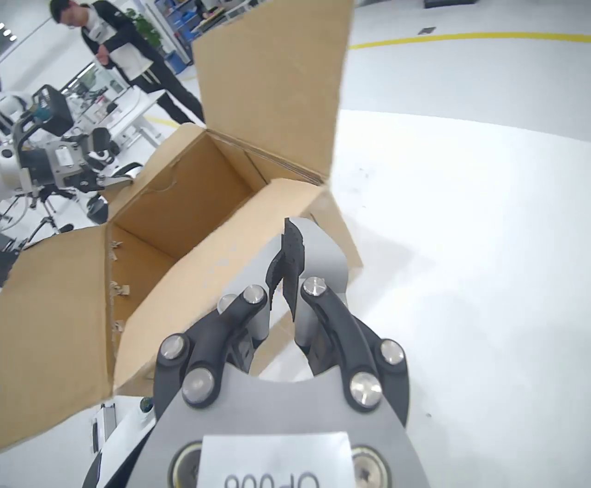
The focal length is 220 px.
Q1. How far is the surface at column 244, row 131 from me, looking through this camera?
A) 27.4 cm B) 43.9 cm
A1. A

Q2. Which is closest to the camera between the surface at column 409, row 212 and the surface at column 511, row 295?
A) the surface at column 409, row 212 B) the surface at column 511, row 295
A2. B

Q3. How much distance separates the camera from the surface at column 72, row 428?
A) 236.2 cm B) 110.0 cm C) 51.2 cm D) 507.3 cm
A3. B

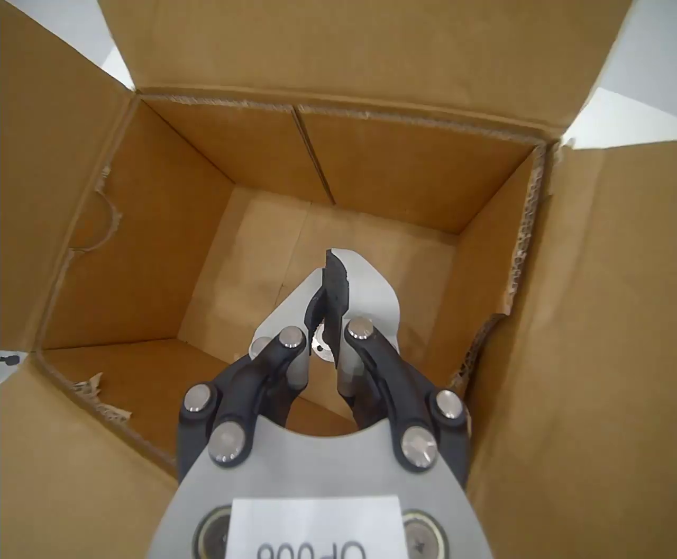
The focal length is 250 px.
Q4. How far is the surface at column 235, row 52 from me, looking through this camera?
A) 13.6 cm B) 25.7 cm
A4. A

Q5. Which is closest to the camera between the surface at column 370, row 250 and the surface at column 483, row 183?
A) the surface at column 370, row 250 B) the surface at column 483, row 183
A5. B

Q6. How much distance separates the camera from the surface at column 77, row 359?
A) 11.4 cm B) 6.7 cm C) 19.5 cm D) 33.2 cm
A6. C

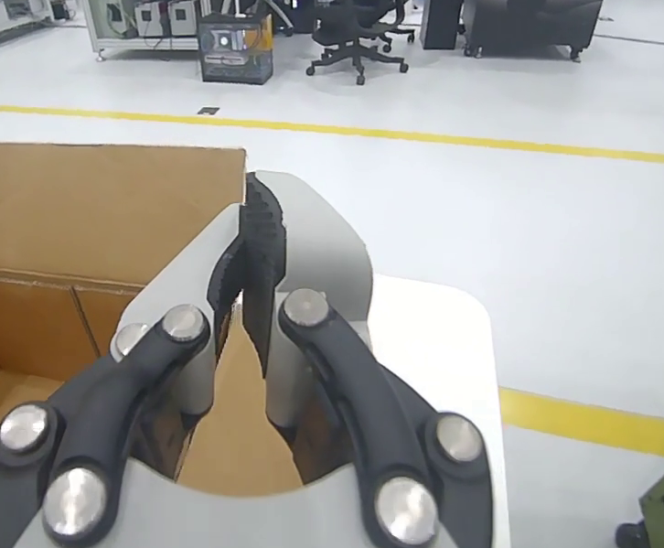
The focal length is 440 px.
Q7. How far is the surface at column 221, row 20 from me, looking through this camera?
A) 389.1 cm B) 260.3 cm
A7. B

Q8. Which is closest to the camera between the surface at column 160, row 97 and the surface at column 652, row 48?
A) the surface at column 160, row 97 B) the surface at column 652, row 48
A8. A

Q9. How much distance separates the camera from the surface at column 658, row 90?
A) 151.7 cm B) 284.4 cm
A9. B

